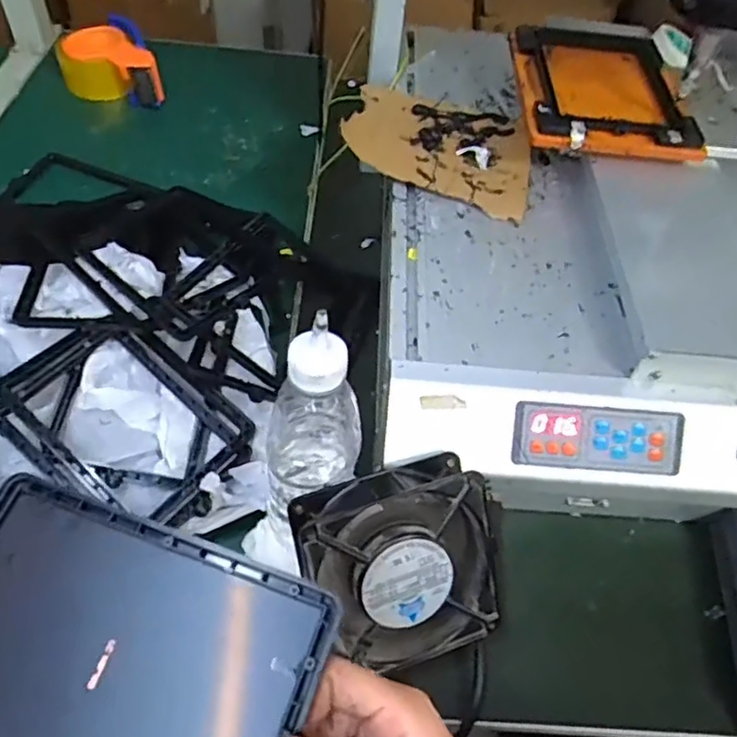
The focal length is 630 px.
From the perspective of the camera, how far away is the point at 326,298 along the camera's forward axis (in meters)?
0.637

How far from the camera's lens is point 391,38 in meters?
0.633

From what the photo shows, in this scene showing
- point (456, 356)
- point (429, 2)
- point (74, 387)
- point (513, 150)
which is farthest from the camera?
point (429, 2)

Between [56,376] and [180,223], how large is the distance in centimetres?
19.1

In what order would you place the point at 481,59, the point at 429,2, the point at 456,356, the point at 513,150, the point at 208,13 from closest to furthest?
the point at 456,356 → the point at 513,150 → the point at 481,59 → the point at 429,2 → the point at 208,13

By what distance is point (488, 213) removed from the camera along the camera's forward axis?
1.762 ft

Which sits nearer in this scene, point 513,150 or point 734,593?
point 734,593

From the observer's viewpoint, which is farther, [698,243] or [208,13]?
[208,13]

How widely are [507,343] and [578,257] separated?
0.391 ft

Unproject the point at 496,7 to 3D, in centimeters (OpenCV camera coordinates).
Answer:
(42.2, -119.5, 207.5)

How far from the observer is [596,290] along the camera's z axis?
496 mm

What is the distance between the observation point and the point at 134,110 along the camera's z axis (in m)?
0.816

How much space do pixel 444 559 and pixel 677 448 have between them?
18.0 cm

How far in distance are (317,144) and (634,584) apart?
614mm

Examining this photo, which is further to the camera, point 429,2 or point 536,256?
point 429,2

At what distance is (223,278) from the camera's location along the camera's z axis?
1.834ft

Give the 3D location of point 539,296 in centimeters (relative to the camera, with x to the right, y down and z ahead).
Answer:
(13.2, -5.5, 48.3)

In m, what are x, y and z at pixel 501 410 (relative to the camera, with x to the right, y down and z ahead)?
(0.090, 0.029, 0.428)

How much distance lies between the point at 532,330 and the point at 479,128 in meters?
0.245

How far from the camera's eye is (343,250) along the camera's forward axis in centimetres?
69.3

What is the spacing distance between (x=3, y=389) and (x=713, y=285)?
0.655 meters

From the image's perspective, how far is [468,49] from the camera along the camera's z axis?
0.731 meters

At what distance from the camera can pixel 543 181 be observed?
0.574 meters
